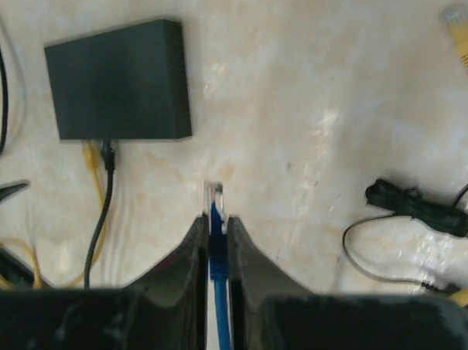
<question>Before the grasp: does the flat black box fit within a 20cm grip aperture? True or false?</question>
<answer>true</answer>
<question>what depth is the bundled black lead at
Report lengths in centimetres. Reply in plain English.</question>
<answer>The range from the camera to the bundled black lead is 21cm.</answer>
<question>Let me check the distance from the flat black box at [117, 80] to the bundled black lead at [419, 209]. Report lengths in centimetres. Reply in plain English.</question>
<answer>Between the flat black box and the bundled black lead, the distance is 26cm.</answer>
